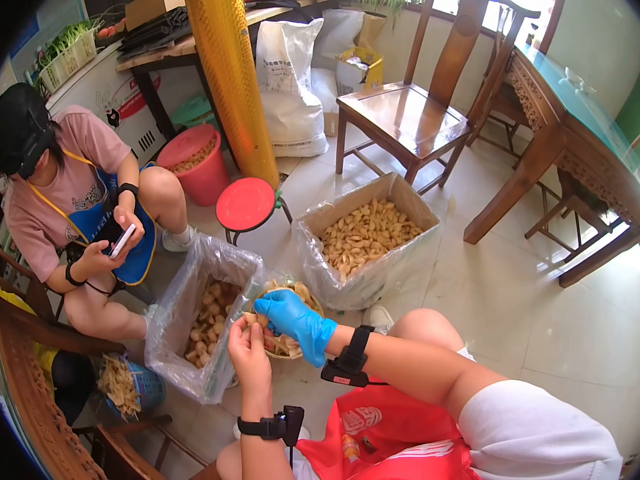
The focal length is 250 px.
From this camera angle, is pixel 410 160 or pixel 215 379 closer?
pixel 215 379

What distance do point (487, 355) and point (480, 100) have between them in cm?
94.9

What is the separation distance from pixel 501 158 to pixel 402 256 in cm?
103.5

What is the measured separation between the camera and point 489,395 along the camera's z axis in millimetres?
177

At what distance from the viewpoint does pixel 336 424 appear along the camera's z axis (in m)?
0.433

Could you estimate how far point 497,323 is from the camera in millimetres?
738

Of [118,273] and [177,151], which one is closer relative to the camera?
[118,273]

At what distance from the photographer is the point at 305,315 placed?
0.332m

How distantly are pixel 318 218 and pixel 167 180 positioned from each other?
0.462 meters

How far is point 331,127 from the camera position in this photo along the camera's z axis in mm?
1218

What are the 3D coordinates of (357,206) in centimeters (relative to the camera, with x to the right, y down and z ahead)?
(12.6, -11.3, 82.7)

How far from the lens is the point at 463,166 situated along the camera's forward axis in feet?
3.613

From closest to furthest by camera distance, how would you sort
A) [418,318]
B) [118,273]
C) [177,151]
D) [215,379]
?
[418,318], [215,379], [118,273], [177,151]

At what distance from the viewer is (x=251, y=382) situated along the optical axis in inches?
11.30

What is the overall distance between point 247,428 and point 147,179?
613mm

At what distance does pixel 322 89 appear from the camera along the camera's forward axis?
3.711 feet

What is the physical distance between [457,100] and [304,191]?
123.2cm

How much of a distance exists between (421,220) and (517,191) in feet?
1.198

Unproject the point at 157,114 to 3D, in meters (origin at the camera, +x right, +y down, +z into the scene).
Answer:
(-0.967, -0.727, 1.061)

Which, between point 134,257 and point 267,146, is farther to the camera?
point 267,146

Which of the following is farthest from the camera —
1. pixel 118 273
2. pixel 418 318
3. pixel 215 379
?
pixel 118 273

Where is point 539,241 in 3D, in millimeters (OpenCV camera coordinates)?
(1156, 10, 906)

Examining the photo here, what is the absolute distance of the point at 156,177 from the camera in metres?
0.536
